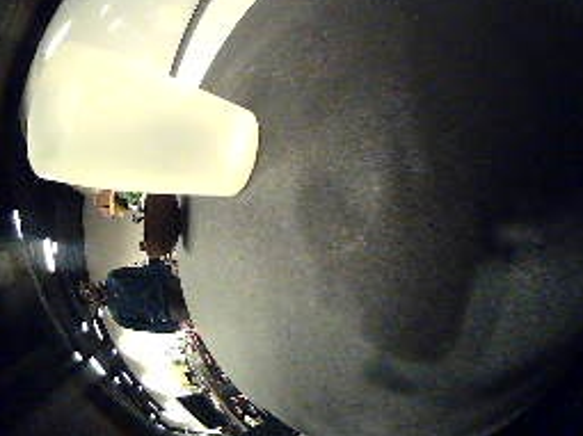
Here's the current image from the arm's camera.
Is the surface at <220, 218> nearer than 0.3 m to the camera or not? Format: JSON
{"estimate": true}

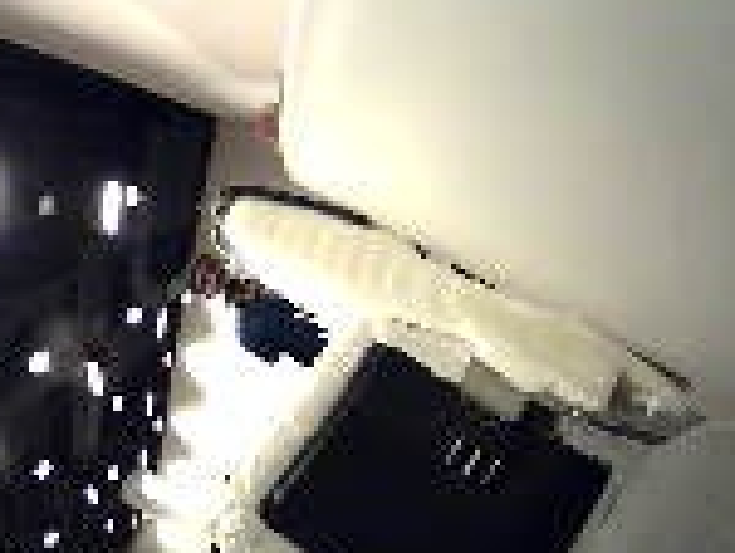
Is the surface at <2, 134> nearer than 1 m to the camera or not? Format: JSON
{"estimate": false}

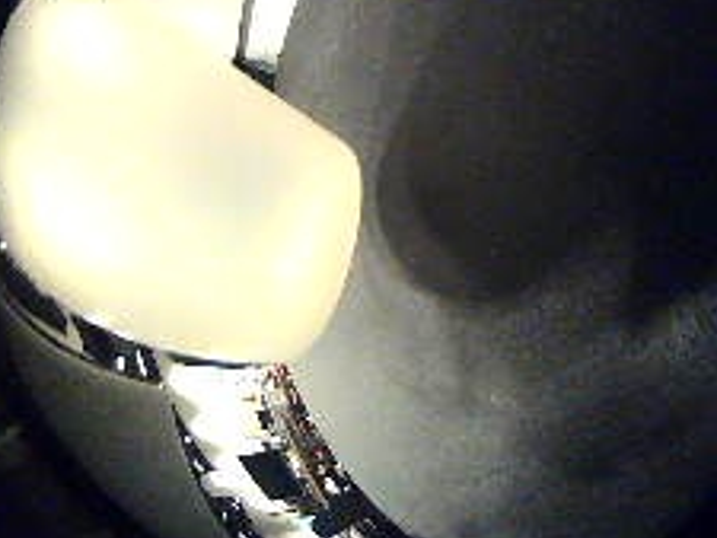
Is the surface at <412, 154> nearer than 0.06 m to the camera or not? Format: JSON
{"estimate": false}

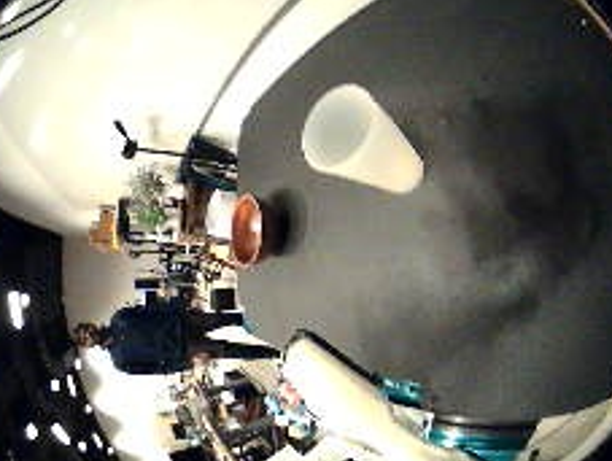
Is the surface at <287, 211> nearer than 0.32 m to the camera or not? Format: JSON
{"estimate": false}

